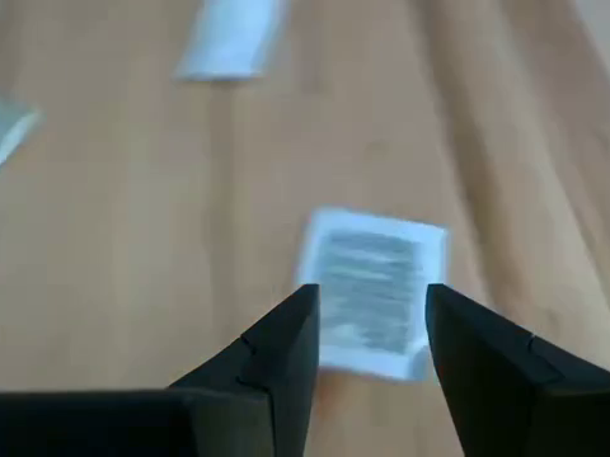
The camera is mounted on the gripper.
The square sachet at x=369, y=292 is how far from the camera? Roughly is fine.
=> I'd say 14cm.
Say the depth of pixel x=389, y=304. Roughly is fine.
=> Close to 14cm.
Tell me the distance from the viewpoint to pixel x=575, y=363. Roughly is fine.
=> Approximately 6cm.
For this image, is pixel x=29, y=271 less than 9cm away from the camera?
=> no
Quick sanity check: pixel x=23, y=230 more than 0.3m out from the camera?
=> no
